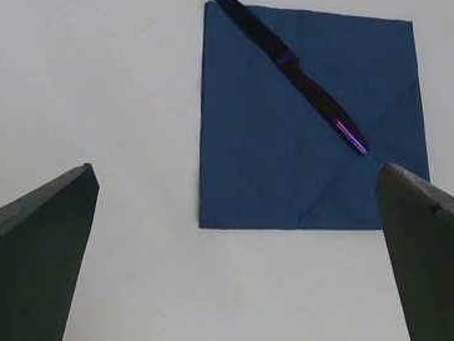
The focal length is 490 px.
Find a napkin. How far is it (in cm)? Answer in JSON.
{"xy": [236, 180], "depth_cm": 40.4}
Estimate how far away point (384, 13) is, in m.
0.47
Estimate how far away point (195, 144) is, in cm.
40.8
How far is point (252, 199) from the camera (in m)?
0.40
